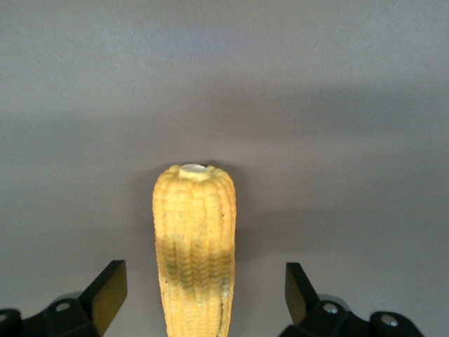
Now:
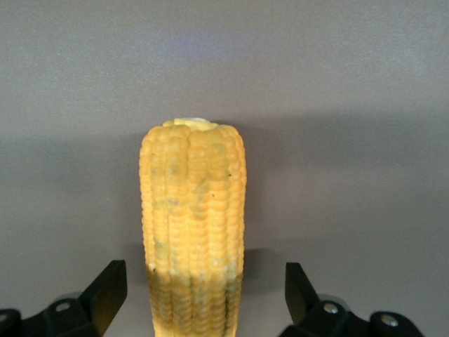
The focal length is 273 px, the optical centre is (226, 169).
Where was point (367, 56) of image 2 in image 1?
[337, 107]
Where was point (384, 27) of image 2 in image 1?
[351, 85]
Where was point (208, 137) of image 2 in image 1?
[206, 189]
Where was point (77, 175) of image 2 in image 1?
[99, 201]
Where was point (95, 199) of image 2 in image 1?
[114, 219]
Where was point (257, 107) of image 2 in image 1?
[246, 148]
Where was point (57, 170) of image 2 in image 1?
[83, 198]
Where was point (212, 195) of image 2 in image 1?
[210, 231]
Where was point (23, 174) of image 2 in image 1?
[55, 201]
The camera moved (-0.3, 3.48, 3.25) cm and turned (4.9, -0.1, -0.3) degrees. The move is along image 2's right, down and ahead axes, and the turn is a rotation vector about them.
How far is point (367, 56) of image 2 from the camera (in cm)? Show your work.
Same point in image 1: (337, 107)
Lens distortion: small
With the camera's turn undone = (337, 107) rotated by (-4.9, 0.1, 0.3) degrees = (336, 132)
Disparity in y = 132 - 56 = 76 px
Pixels from centre = 132 - 169 = -37 px
Depth = (focal length * move down - pixels from centre * move ahead) / disparity = (273 * 3.48 - (-37) * 3.25) / 76 = (950.04 - (-120.25)) / 76 = 1070.29 / 76 = 14.1 cm
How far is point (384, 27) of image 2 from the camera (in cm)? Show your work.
Same point in image 1: (351, 85)
Lens distortion: small
With the camera's turn undone = (351, 85) rotated by (-4.9, 0.1, 0.3) degrees = (349, 111)
Disparity in y = 111 - 27 = 84 px
Pixels from centre = 111 - 169 = -58 px
Depth = (focal length * move down - pixels from centre * move ahead) / disparity = (273 * 3.48 - (-58) * 3.25) / 84 = (950.04 - (-188.5)) / 84 = 1138.54 / 84 = 13.6 cm
